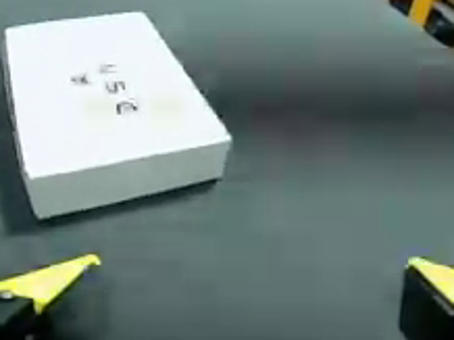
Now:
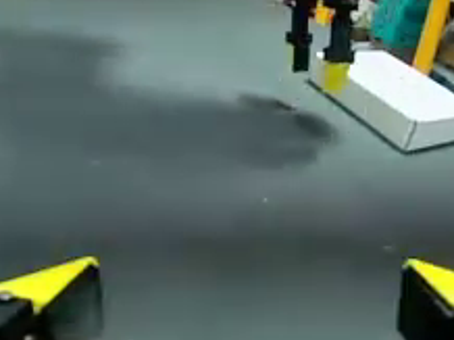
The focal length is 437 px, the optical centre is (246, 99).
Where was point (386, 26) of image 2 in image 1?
out of view
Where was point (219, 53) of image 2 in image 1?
out of view
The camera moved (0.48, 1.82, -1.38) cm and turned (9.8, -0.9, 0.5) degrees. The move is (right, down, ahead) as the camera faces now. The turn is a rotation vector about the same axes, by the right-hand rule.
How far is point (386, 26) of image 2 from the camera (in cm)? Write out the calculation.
Match in image 1: out of view, so can't triangulate
Depth: about 284.1 cm
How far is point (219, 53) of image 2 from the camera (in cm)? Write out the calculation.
Match in image 1: out of view, so can't triangulate
Depth: about 67.4 cm
